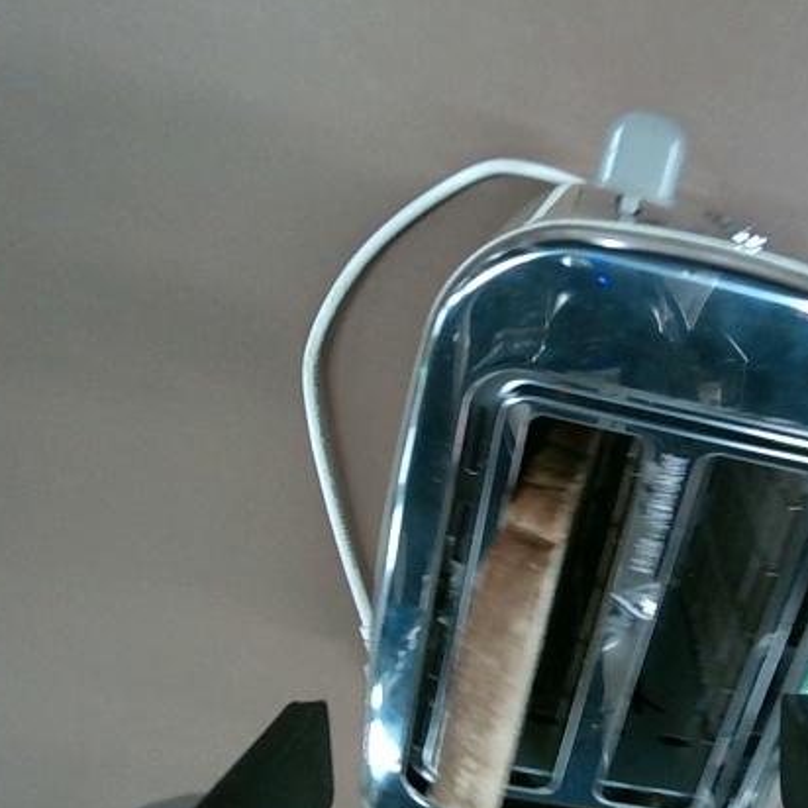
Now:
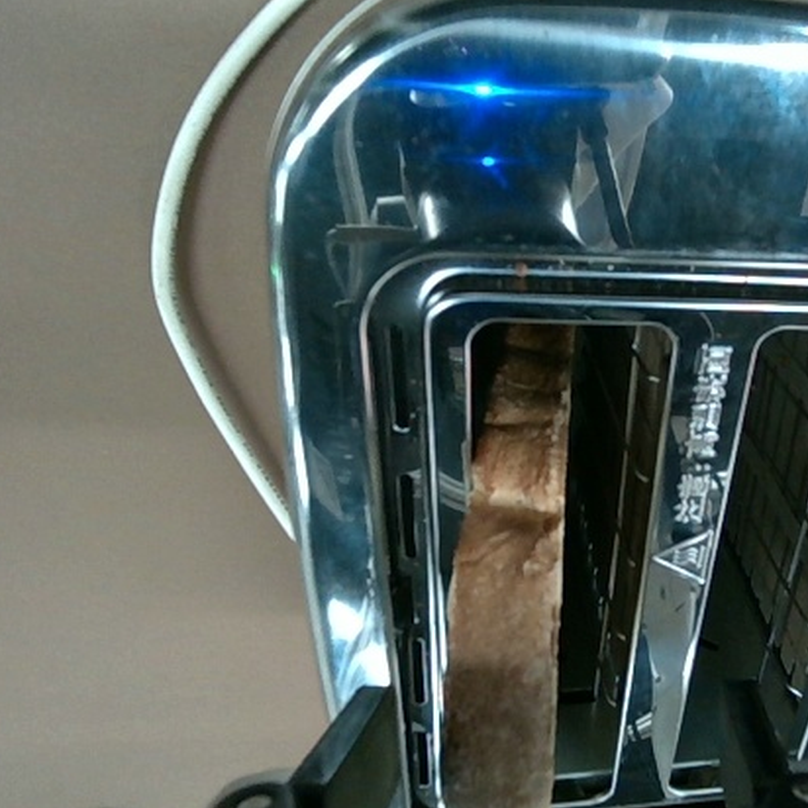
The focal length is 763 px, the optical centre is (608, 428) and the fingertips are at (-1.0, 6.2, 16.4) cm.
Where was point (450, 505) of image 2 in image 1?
[491, 523]
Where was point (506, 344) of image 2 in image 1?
[549, 439]
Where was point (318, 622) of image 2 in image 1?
[384, 590]
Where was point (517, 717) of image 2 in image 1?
[505, 655]
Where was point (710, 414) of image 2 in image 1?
[668, 501]
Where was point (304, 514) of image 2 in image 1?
[399, 509]
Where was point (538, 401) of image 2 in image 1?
[559, 475]
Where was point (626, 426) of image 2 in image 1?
[614, 510]
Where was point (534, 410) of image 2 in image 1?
[556, 480]
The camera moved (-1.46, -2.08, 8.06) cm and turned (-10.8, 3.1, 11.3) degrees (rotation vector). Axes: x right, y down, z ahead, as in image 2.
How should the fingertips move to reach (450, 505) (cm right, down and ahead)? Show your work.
Match in image 1: (491, 523)
Lens distortion: small
Corrected for the turn = (491, 523) rotated by (10.8, -3.1, -11.3) degrees = (457, 405)
Parallax in y = 405 − 505 = -100 px
Pixels from centre = 405 − 428 = -23 px
Depth = (focal length × move down − pixels from centre × move ahead) ÷ parallax = (763 × (-2.08) − (-23) × 8.06) ÷ (-100) = (-1587.04 − (-185.38)) ÷ (-100) = -1401.66 ÷ (-100) = 14.0 cm
Right of the camera = (x − centre x) × depth ÷ focal length = (450 − 608) × 14.0 ÷ 763 = -2.9 cm
Down from the camera = (y − centre y) × depth ÷ focal length = (505 − 428) × 14.0 ÷ 763 = 1.4 cm
From the fingertips = (right, down, depth) − fingertips = (-2.9, 1.4, 14.0) − (-1.0, 6.2, 16.4) = (-1.9, -4.8, -2.4) cm
Between the fingers? no
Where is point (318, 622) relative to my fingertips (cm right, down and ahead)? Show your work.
Match in image 1: (384, 590)
Lens distortion: small
Corrected for the turn = (384, 590) rotated by (10.8, -3.1, -11.3) degrees = (367, 490)
Parallax in y = 490 − 622 = -132 px
Pixels from centre = 490 − 428 = 62 px
Depth = (focal length × move down − pixels from centre × move ahead) ÷ parallax = (763 × (-2.08) − 62 × 8.06) ÷ (-132) = (-1587.04 − 499.72) ÷ (-132) = -2086.76 ÷ (-132) = 15.8 cm
Right of the camera = (x − centre x) × depth ÷ focal length = (318 − 608) × 15.8 ÷ 763 = -6.0 cm
Down from the camera = (y − centre y) × depth ÷ focal length = (622 − 428) × 15.8 ÷ 763 = 4.0 cm
From the fingertips = (right, down, depth) − fingertips = (-6.0, 4.0, 15.8) − (-1.0, 6.2, 16.4) = (-5.0, -2.2, -0.6) cm
Between the fingers? no
